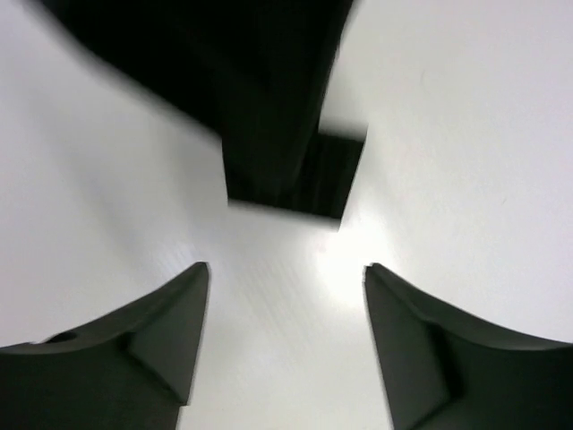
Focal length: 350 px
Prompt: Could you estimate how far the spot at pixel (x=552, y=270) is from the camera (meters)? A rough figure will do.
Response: 0.25 meters

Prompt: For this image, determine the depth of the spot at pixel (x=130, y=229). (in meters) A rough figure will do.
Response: 0.24 meters

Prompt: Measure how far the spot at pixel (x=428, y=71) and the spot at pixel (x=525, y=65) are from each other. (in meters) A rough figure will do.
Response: 0.06 meters

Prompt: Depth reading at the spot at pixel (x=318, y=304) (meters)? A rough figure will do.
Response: 0.26 meters

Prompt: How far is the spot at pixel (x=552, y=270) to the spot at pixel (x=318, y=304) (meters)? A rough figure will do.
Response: 0.17 meters

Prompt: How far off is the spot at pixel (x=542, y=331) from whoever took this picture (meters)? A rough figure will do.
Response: 0.27 meters

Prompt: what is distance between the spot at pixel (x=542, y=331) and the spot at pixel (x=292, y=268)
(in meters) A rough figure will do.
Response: 0.20 meters

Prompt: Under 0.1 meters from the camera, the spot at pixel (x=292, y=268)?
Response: no

